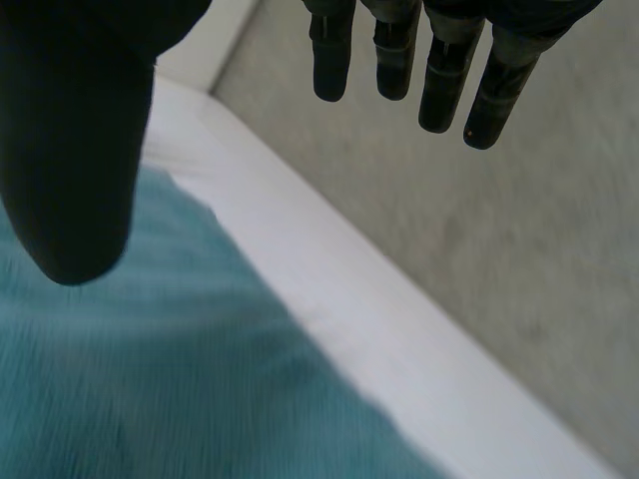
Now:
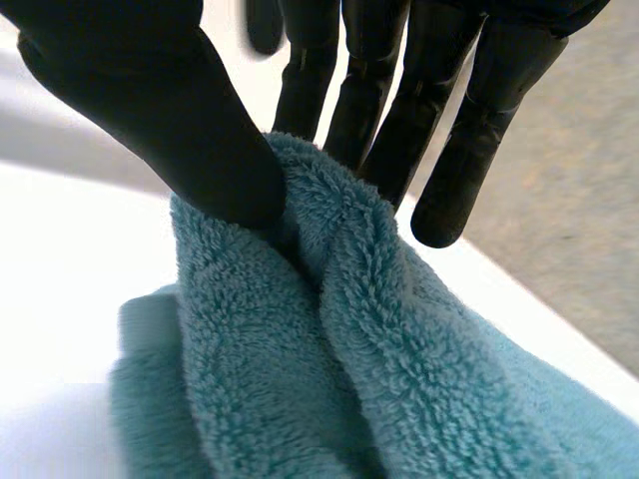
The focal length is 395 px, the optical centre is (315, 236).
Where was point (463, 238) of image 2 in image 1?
[303, 176]
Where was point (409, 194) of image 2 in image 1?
[259, 131]
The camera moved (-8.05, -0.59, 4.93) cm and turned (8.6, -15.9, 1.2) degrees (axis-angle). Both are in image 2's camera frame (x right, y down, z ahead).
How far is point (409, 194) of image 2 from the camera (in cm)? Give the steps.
In image 1: (259, 131)
Lens distortion: small
Without the rotation = (259, 131) rotated by (-8.6, 15.9, -1.2) degrees = (368, 193)
Shift in x = 368 - 409 = -41 px
Pixels from centre = 368 - 315 = 53 px
Depth = (focal length * move right - pixels from centre * move ahead) / shift = (395 * (-8.05) - 53 * 4.93) / (-41) = (-3179.75 - 261.29) / (-41) = -3441.04 / (-41) = 83.9 cm
